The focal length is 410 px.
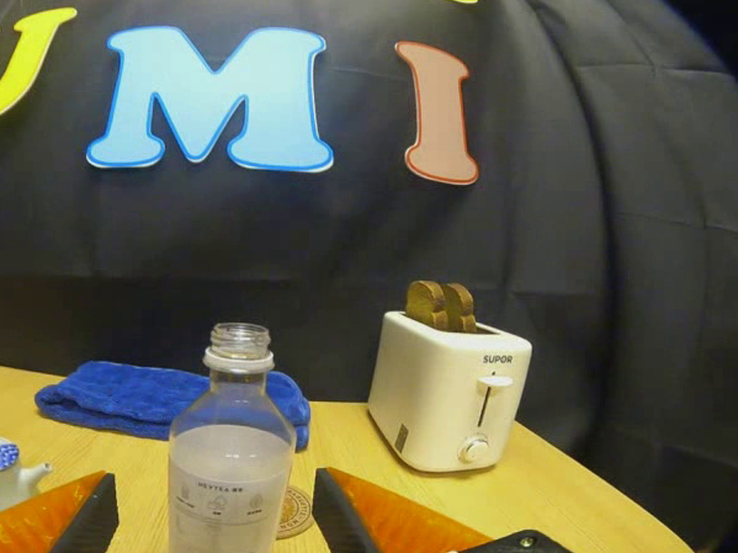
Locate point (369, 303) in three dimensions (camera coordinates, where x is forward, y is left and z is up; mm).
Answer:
(572, 0, -44)

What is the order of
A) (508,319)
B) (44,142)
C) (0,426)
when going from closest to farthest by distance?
(0,426) < (44,142) < (508,319)

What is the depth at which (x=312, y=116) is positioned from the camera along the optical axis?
54.0cm

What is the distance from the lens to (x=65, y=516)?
68 millimetres

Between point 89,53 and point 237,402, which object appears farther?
point 89,53

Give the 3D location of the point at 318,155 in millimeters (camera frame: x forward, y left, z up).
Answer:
(542, 62, 197)

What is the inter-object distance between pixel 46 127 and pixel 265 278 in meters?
0.433

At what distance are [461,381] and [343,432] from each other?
7.41 inches

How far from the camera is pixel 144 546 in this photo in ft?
0.566

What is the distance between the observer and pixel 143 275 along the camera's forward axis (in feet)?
1.508

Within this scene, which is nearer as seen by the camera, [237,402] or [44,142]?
[237,402]

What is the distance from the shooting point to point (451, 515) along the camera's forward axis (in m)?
0.286

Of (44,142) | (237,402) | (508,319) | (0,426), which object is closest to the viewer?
(237,402)

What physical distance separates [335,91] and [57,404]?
63.4cm

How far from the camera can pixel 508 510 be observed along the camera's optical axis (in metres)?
0.295

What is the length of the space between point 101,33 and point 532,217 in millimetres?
814

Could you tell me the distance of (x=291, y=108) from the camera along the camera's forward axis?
529 mm

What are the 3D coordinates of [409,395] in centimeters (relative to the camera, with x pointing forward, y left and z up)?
(39.5, -4.9, -13.7)

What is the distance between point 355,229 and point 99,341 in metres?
0.414

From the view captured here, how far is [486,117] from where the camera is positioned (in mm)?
652

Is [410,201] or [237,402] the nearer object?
[237,402]

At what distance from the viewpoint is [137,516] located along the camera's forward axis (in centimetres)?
20.2

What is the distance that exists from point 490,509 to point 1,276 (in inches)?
28.15
